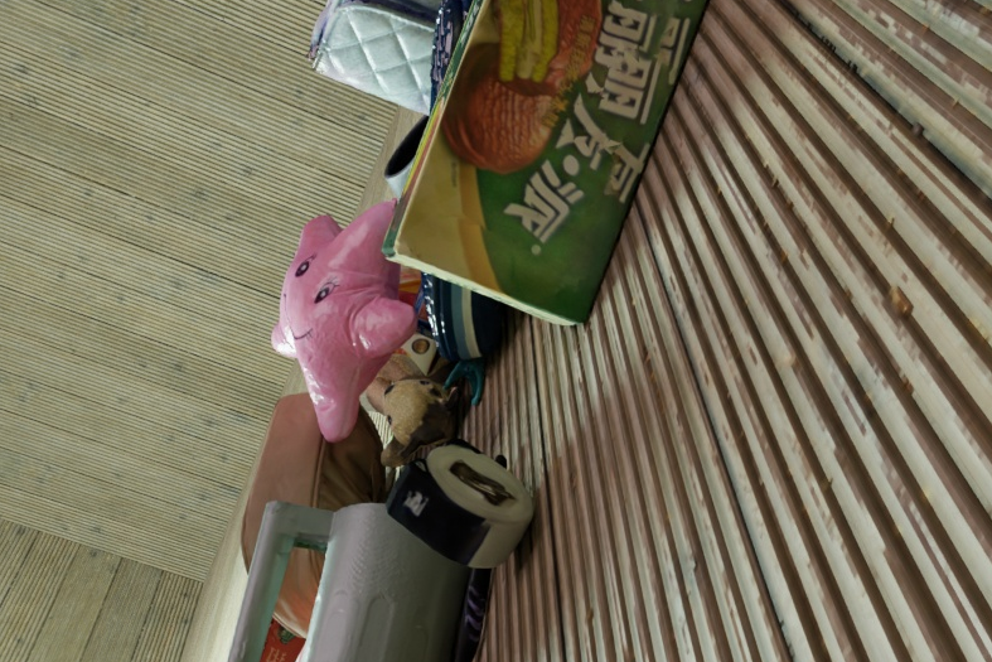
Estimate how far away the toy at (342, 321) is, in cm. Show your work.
Edge pixels: (311, 219), (349, 434)
Physical size ~ 16.8 cm
Size in pixels = sqrt((349 - 311)**2 + (434 - 219)**2) = 218 px
Focal length ~ 1160 px
Depth = focal length * physical size / size in pixels = 1160 * 16.8 / 218 = 89.4 cm
